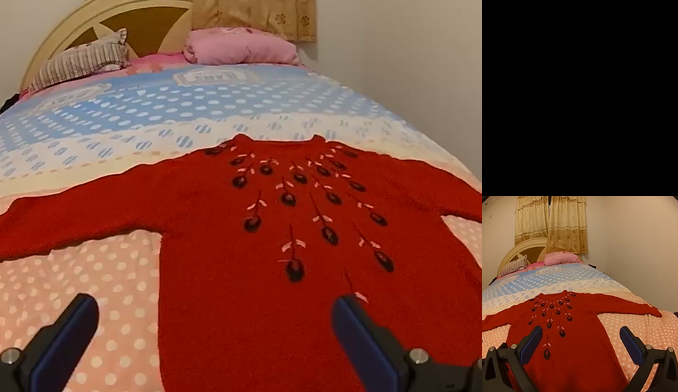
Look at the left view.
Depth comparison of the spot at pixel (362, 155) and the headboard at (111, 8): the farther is the headboard at (111, 8).
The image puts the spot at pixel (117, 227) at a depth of 0.276 m.
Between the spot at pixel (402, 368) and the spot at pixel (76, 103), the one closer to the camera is the spot at pixel (402, 368).
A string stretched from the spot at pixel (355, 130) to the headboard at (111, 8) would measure 1.521 m.
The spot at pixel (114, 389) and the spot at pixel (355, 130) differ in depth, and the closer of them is the spot at pixel (114, 389).
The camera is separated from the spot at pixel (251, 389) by 0.153 m.
